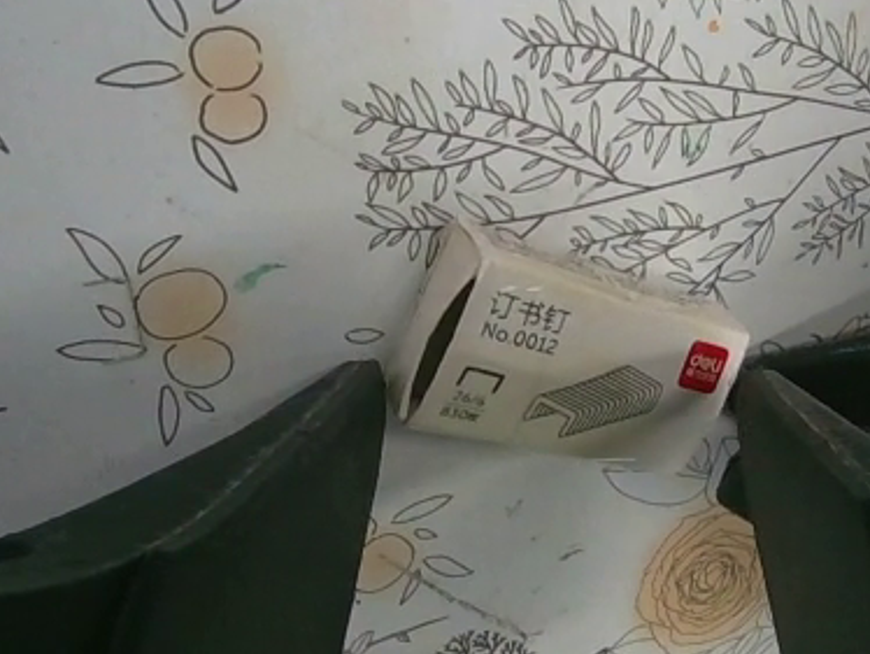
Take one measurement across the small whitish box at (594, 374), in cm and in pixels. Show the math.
Physical span ≈ 5.5 cm
Endpoints: (415, 316), (715, 414)
Apparent span = sqrt((715 - 415)^2 + (414 - 316)^2) = 316 px
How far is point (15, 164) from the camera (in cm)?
11.9
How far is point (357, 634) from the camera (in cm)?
16.7
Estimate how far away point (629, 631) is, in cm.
19.7
